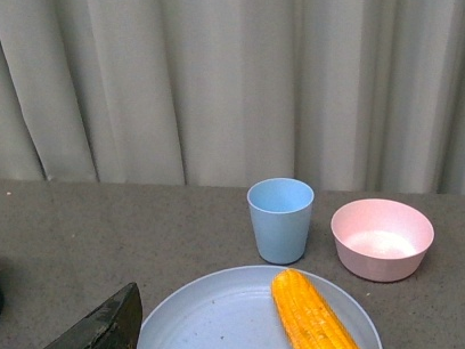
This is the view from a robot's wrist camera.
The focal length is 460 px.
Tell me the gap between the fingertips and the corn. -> Approx. 303 mm
